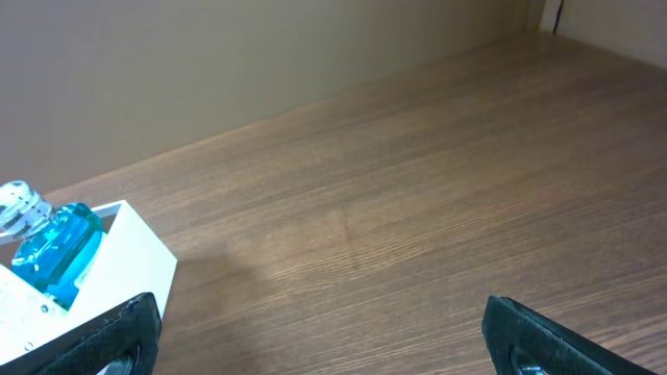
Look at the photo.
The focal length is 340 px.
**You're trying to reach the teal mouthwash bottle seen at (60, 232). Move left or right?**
Left.

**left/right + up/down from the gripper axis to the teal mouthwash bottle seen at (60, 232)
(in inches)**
You'd move 8.4 in to the left and 2.8 in down.

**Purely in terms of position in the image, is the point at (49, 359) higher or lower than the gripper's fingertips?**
The point at (49, 359) is lower in the image.

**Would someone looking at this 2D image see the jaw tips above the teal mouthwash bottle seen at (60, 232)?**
No.

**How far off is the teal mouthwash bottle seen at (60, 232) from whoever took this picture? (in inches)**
10.4 in, roughly.

